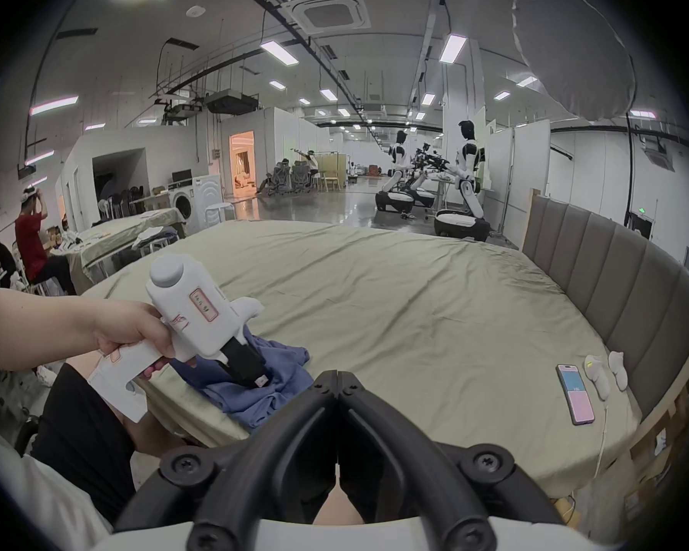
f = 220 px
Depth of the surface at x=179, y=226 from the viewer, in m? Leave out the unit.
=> 1.804
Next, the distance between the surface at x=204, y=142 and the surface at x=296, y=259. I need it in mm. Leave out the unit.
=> 8335
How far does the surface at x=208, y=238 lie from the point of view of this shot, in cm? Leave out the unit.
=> 105.2
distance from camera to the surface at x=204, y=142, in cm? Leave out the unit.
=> 577.2
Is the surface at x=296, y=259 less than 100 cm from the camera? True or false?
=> True
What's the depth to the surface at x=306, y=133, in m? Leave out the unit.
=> 7.516
